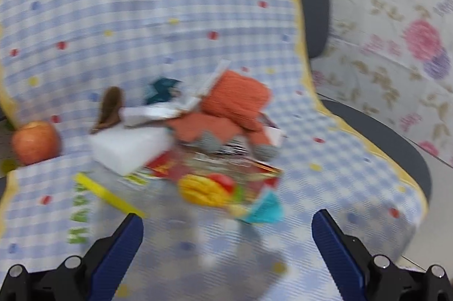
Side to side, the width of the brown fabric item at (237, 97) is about 2.5 in.
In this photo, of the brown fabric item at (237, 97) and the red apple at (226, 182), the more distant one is the brown fabric item.
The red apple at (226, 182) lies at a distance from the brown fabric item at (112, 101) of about 5.8 in.
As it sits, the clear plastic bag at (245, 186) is 1.1 in tall.
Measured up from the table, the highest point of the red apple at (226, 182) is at 0.7 in.
